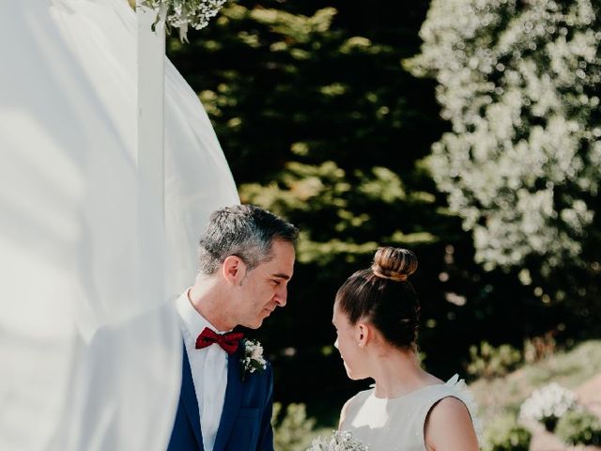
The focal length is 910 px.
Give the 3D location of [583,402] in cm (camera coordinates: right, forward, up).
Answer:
(287, 925, -180)

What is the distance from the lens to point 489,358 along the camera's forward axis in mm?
11219

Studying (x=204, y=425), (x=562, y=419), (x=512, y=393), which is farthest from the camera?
(x=512, y=393)

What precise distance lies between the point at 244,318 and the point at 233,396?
25 cm

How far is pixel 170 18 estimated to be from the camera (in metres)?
2.61

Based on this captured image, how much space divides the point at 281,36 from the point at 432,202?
119 inches

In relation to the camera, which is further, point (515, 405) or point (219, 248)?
point (515, 405)

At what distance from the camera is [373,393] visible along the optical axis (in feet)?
10.6

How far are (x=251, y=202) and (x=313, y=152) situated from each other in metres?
1.07

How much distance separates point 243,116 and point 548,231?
3.93 m

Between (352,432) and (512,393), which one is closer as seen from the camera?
(352,432)

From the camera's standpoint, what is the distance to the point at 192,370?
2838 millimetres

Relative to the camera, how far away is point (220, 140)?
10883 mm

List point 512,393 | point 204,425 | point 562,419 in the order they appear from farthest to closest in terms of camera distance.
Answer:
1. point 512,393
2. point 562,419
3. point 204,425

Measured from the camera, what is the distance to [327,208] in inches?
422

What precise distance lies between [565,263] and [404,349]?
719cm

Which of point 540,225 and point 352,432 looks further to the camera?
point 540,225

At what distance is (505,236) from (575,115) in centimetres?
154

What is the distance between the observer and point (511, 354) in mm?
11000

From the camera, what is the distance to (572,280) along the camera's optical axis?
10328 millimetres

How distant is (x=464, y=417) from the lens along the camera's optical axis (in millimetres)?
2805

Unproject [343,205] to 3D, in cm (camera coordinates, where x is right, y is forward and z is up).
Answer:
(50, 1070, 24)

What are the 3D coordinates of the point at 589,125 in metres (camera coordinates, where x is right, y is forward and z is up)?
(2.95, 9.30, 1.02)
